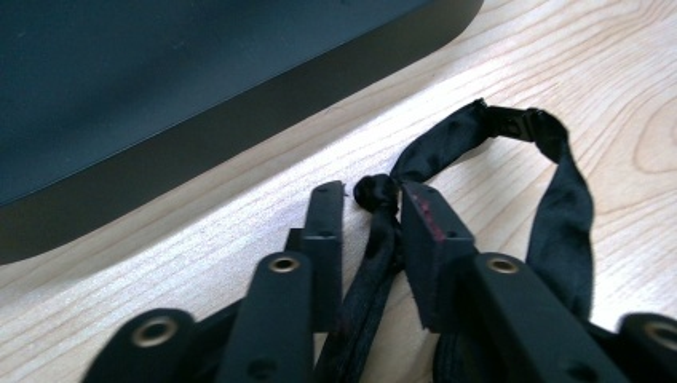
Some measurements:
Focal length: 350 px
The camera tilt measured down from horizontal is 67 degrees.
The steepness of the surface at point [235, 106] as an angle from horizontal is 88 degrees.
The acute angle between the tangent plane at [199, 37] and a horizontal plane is 1 degree.
